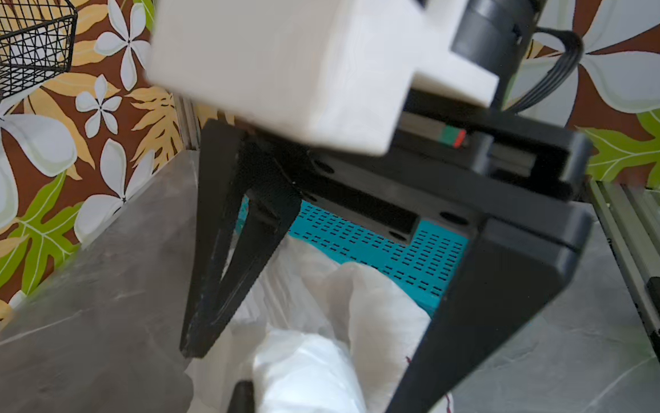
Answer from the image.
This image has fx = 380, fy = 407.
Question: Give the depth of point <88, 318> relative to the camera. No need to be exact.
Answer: about 44 centimeters

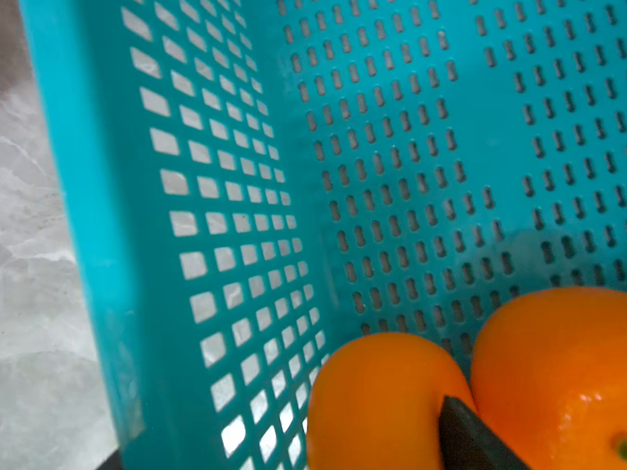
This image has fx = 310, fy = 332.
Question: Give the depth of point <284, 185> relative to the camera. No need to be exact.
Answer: about 15 centimeters

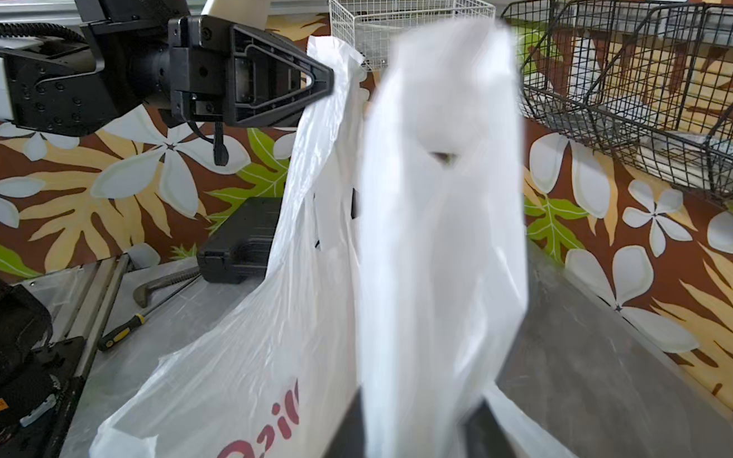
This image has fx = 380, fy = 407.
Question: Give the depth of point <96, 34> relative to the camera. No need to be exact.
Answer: about 31 centimeters

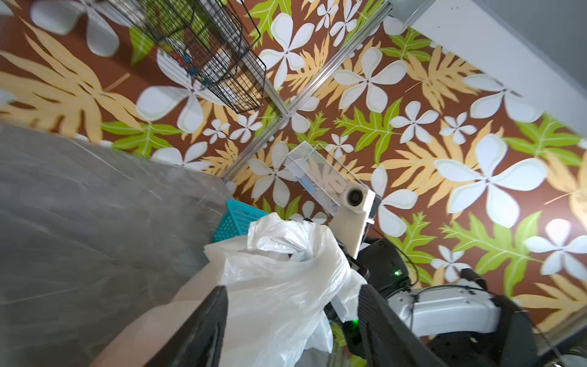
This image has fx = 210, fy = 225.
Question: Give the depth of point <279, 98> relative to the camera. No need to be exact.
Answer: about 75 centimeters

